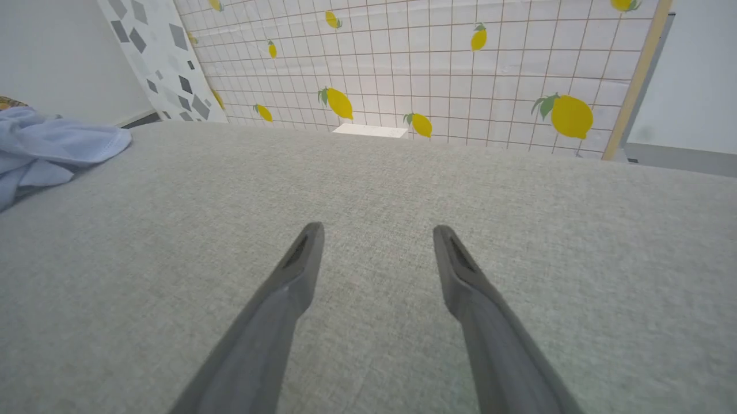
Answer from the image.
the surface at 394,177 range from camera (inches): 7.6
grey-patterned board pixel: 156,51
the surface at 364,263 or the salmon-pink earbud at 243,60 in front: not in the image
